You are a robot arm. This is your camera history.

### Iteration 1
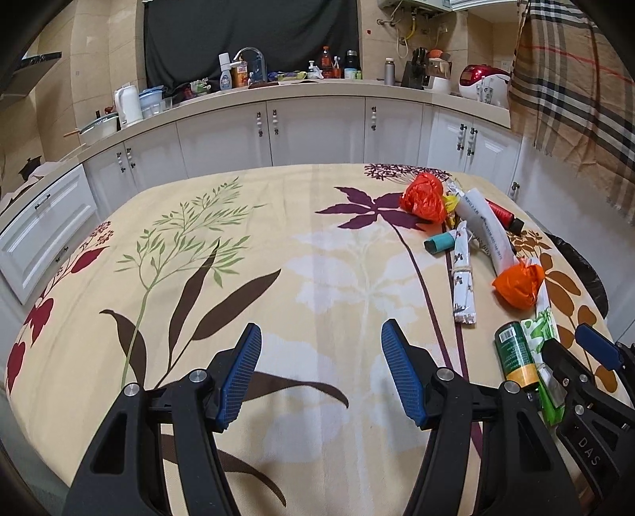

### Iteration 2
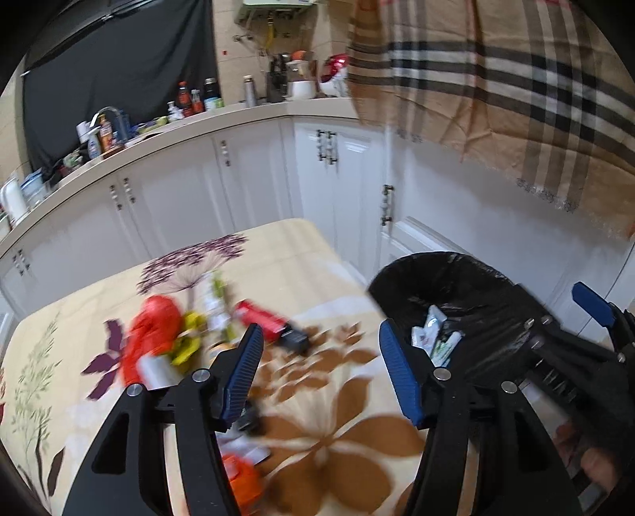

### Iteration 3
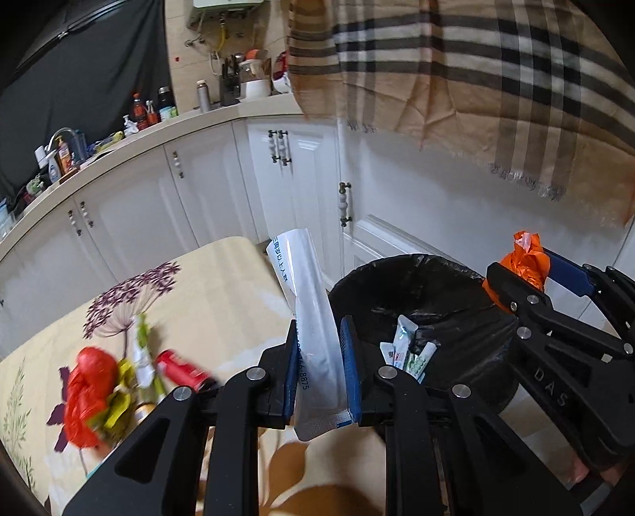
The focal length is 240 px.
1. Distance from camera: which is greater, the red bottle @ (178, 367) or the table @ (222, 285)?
the table
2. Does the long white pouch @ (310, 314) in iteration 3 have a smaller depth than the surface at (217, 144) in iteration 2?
yep
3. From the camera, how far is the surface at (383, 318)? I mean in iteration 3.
approx. 37.4cm
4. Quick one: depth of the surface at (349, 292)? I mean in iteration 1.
approx. 18.8cm
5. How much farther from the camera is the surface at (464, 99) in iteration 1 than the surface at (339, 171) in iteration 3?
9.6cm
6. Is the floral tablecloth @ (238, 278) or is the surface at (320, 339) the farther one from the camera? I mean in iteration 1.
the floral tablecloth @ (238, 278)
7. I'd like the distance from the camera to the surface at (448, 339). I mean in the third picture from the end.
approx. 15.1cm
